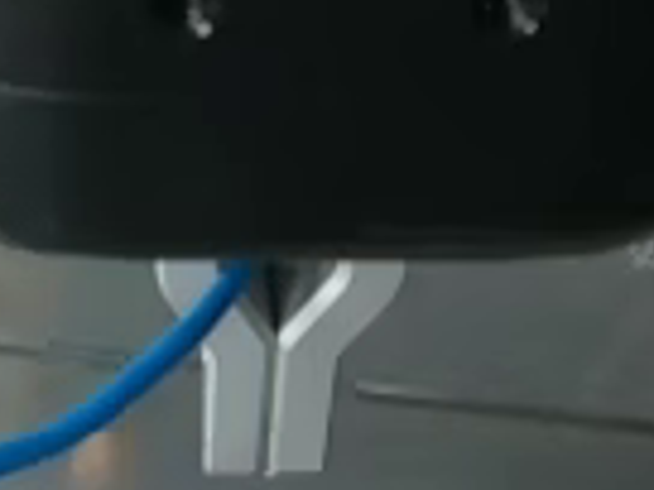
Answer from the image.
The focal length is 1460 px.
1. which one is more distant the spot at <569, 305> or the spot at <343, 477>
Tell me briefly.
the spot at <569, 305>
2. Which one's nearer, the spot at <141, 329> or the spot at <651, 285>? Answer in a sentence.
The closer one is the spot at <141, 329>.
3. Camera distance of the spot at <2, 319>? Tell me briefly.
Approximately 31.3 centimetres.
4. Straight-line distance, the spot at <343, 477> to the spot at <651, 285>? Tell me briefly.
Looks like 10.9 centimetres.
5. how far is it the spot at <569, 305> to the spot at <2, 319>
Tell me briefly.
Around 13.6 centimetres, point to point.
